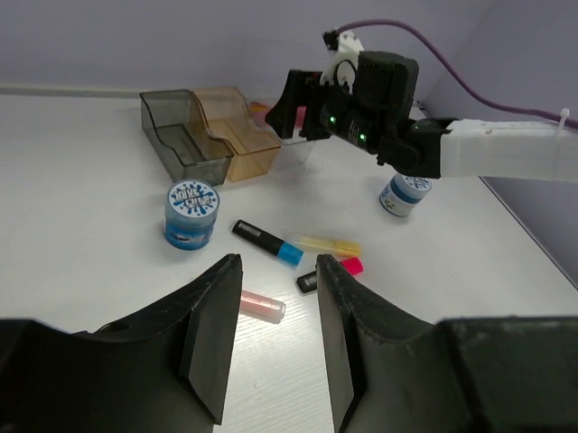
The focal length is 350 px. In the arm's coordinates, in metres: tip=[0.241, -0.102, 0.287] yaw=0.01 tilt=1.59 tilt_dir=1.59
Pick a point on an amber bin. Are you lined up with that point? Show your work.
Amber bin: pixel (257, 161)
Going straight down, the gripper lands at: (198, 410)
Error right in the picture ≈ 0.028 m
Error up in the picture ≈ 0.336 m
Picture right, in the arm's axes = (cos(yaw), sin(yaw)) = (cos(0.01), sin(0.01)) = (1.000, 0.010)
Picture up, in the arm's axes = (-sin(yaw), cos(yaw)) = (-0.010, 1.000)
Move = error right × picture right + error up × picture up = 0.028 × (1.000, 0.010) + 0.336 × (-0.010, 1.000) = (0.025, 0.336) m
Goal = tip + move = (0.241, -0.102) + (0.025, 0.336) = (0.266, 0.234) m
Length of the move = √(0.025² + 0.336²) = 0.337 m
Lined up (within 0.02 m)? 0.337 ≥ 0.02, so no
